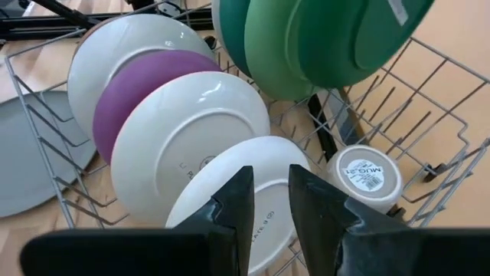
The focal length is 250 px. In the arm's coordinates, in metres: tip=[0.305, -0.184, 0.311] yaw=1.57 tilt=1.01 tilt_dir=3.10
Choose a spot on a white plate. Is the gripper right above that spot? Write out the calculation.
White plate: at (201, 114)
Spot straight below the gripper: below the picture
Error right in the picture ≈ -0.047 m
Error up in the picture ≈ 0.127 m
Picture right, in the arm's axes = (cos(yaw), sin(yaw)) = (cos(1.57), sin(1.57)) = (0.001, 1.000)
Picture up, in the arm's axes = (-sin(yaw), cos(yaw)) = (-1.000, 0.001)
Move = error right × picture right + error up × picture up = -0.047 × (0.001, 1.000) + 0.127 × (-1.000, 0.001) = (-0.127, -0.047) m
Target = tip + move = (0.305, -0.184) + (-0.127, -0.047) = (0.178, -0.231) m
Length of the move = √((-0.127)² + (-0.047)²) = 0.135 m
Lined up (within 0.02 m)? 0.135 ≥ 0.02, so no
